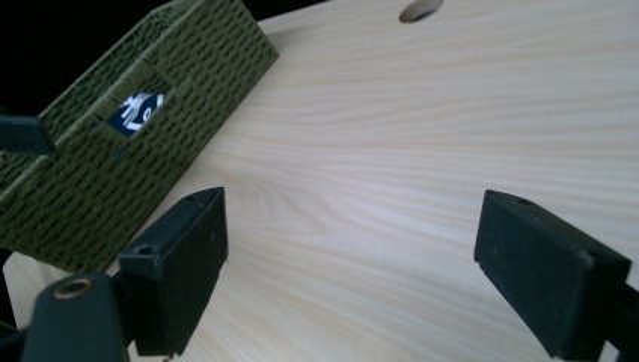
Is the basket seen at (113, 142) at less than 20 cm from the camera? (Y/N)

N.

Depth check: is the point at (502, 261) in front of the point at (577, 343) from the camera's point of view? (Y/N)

N.

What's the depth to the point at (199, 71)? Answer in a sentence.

The camera is 40.7 cm from the point at (199, 71).

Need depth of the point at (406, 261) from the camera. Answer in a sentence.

It's about 19.7 cm away.

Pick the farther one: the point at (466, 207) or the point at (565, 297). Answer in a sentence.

I'd go with the point at (466, 207).

